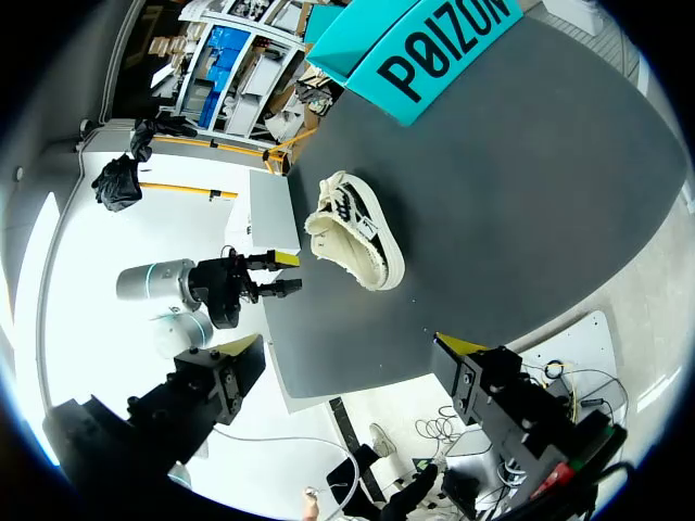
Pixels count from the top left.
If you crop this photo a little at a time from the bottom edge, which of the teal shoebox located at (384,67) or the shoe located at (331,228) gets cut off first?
the shoe
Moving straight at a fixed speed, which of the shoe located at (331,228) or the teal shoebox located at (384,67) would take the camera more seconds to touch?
the shoe
